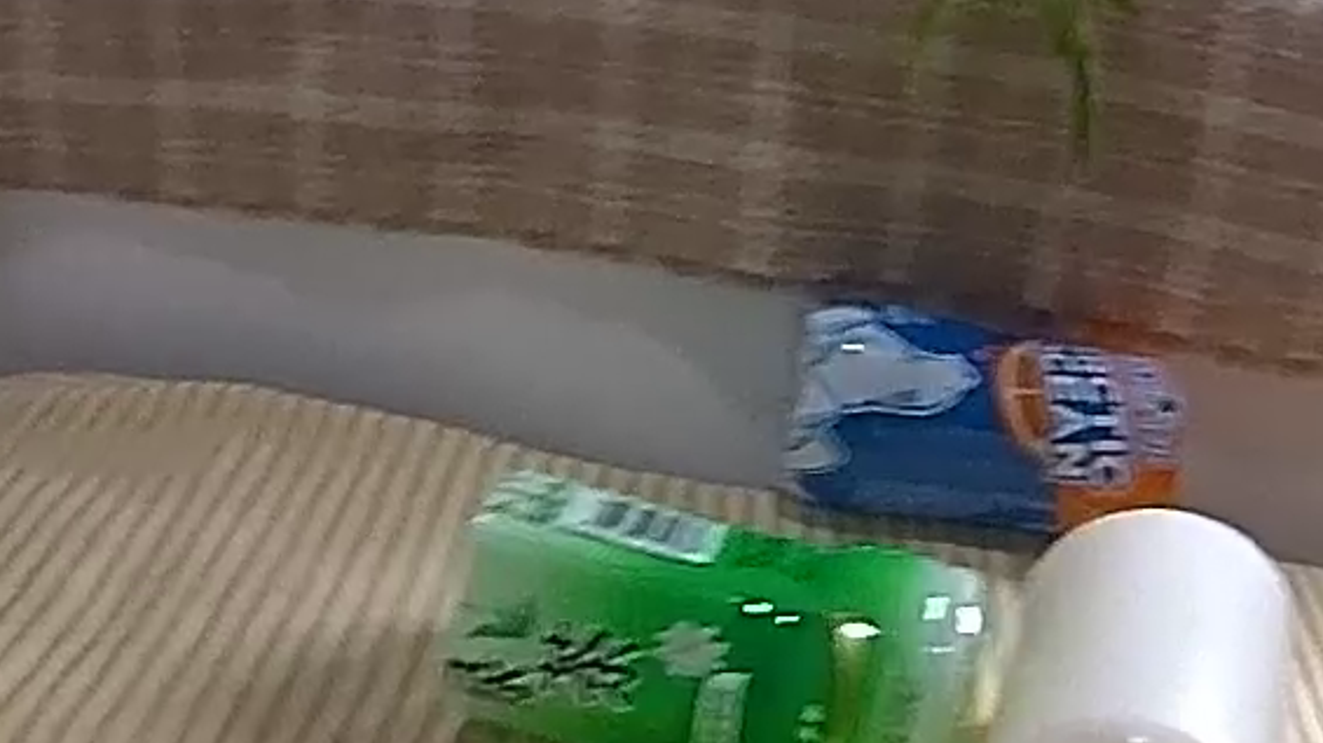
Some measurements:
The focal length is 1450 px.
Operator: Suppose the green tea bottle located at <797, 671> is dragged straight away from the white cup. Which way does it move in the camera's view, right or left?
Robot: Left
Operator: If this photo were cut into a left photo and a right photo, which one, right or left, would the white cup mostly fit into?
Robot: Right
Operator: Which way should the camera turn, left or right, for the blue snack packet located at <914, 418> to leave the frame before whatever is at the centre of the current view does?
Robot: Left
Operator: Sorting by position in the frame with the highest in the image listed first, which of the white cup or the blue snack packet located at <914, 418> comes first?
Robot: The blue snack packet
